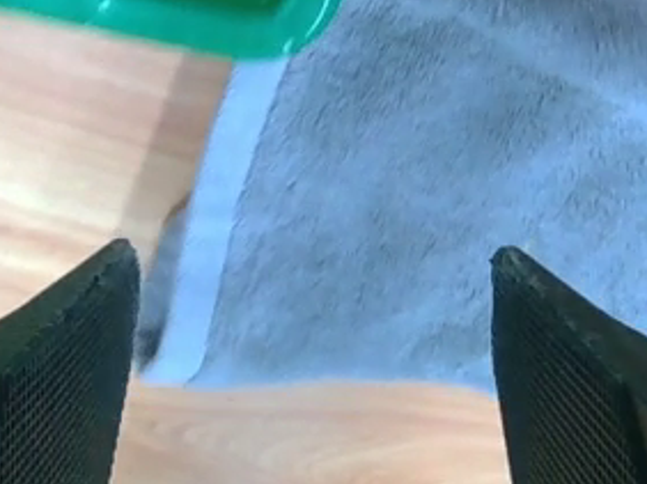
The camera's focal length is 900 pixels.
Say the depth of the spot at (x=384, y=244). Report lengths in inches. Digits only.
12.0

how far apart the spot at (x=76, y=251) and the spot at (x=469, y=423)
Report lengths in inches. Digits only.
6.8

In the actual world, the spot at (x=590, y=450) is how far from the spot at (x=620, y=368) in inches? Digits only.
0.4

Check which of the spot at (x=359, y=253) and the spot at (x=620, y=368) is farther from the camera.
spot at (x=359, y=253)

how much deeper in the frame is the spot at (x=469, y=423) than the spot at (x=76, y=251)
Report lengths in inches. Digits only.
2.7

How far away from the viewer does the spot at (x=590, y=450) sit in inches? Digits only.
3.7

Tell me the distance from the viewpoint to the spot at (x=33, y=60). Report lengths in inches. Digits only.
10.0

